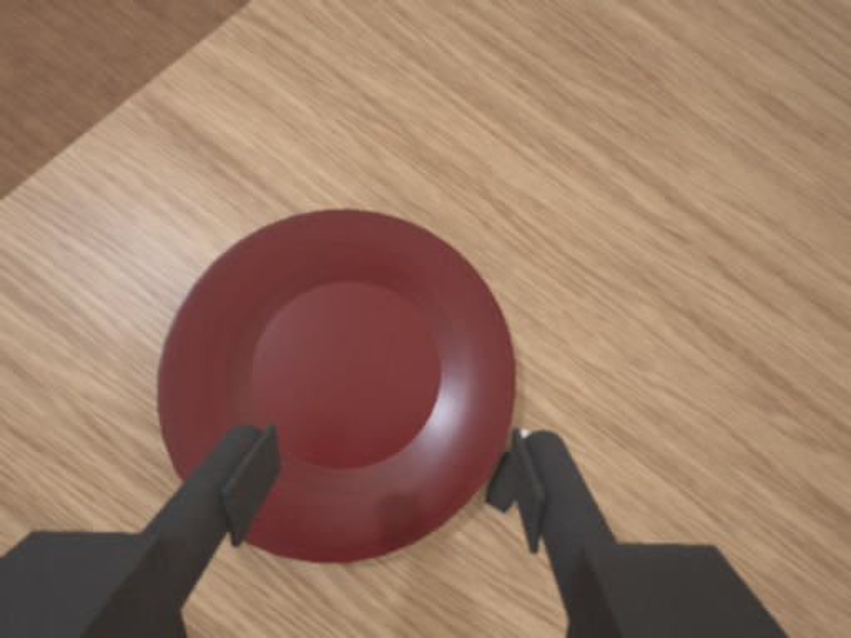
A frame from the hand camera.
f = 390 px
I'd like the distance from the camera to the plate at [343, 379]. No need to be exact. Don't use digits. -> Twenty-one centimetres.
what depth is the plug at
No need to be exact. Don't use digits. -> Twenty centimetres.
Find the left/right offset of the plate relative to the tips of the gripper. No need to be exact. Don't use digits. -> Left: four centimetres.
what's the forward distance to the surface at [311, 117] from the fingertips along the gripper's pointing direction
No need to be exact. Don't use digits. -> Seventeen centimetres.
